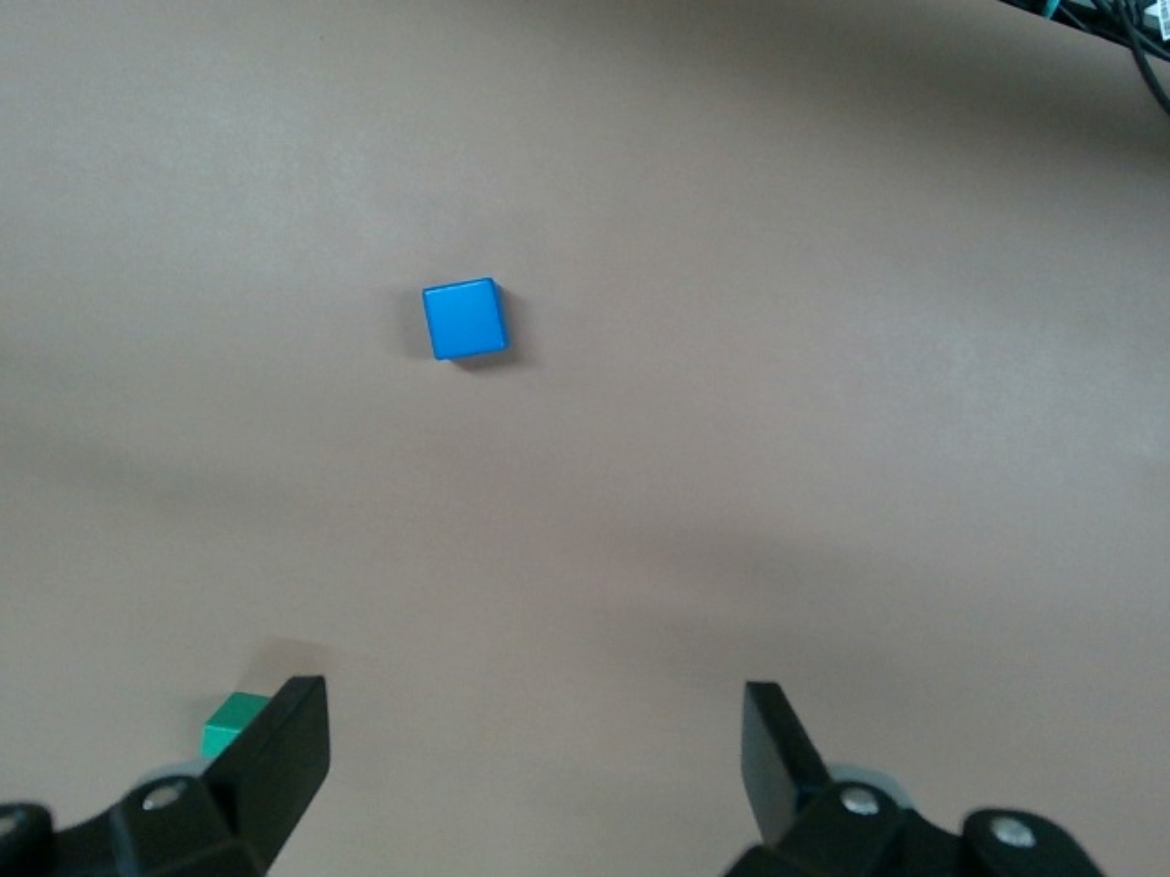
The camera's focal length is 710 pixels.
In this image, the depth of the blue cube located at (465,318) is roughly 48.7 cm.
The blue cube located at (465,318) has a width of 5.6 cm.
